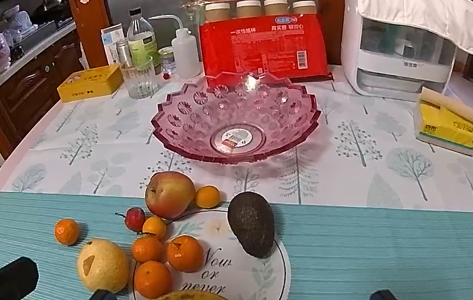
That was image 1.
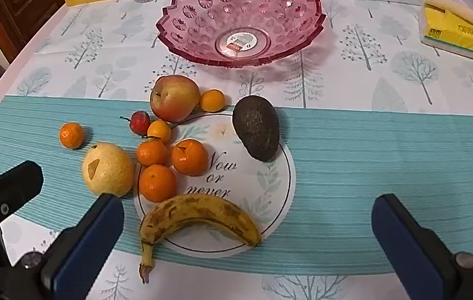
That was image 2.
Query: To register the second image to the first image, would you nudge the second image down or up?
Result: Down.
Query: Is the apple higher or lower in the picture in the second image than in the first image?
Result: Higher.
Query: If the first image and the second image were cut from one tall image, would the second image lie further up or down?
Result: Down.
